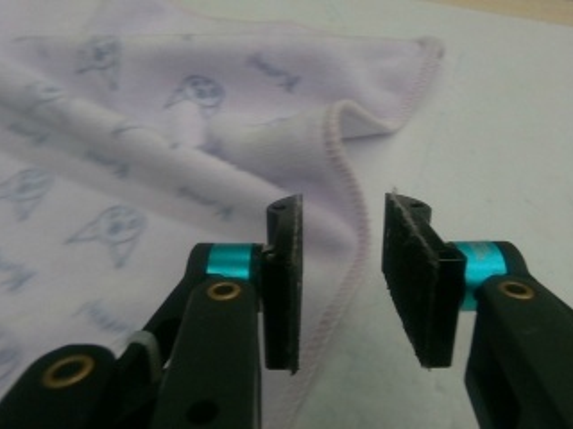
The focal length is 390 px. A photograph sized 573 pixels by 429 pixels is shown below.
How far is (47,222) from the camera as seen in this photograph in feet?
0.547

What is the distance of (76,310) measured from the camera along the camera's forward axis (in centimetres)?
14.2

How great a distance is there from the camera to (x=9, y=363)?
13.3 centimetres

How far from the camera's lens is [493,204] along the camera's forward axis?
0.154m

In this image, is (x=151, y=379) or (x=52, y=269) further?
(x=52, y=269)

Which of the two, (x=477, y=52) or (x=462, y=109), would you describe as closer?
(x=462, y=109)

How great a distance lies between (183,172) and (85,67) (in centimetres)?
9.2

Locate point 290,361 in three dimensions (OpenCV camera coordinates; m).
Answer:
(0.001, 0.030, 0.080)

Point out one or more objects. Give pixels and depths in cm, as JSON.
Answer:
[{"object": "stitched hem", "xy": [357, 229], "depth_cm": 13.9}]

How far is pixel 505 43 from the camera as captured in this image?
0.217 m

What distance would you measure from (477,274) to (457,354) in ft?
0.198

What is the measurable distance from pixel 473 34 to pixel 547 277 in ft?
0.518

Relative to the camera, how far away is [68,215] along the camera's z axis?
168mm

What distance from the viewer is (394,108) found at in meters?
0.191

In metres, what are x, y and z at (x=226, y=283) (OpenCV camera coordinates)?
(-0.011, 0.013, 0.072)

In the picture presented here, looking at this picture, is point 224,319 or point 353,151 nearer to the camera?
point 224,319

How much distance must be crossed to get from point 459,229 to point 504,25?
15.7 cm

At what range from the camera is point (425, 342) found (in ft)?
0.252
